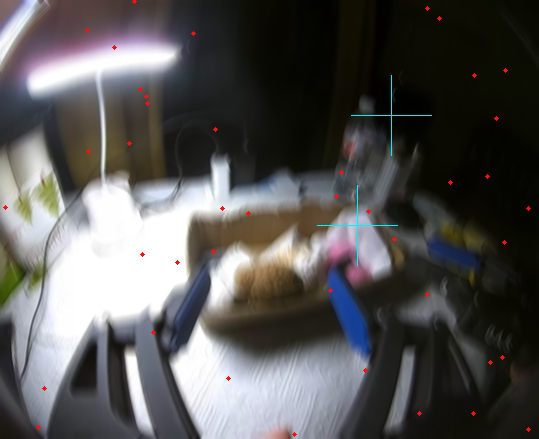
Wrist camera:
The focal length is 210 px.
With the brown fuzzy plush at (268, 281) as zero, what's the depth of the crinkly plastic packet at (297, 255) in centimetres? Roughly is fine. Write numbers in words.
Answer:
Seven centimetres
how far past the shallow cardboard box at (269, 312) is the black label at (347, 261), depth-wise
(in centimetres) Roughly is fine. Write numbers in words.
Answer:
Five centimetres
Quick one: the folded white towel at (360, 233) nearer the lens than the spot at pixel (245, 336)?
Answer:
No
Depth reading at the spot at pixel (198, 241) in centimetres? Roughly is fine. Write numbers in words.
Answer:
Twenty-five centimetres
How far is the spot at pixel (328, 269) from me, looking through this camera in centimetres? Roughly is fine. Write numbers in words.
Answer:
Twenty-four centimetres
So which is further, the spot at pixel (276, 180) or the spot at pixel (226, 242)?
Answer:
The spot at pixel (276, 180)
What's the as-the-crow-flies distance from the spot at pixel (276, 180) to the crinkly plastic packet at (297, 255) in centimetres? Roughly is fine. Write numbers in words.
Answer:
Twenty-three centimetres
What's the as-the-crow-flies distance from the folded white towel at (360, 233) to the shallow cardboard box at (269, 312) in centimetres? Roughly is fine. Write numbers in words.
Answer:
Fifteen centimetres
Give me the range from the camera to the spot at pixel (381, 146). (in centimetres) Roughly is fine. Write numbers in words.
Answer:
Forty-two centimetres
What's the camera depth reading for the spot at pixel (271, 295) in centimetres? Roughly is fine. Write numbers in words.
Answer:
Sixteen centimetres
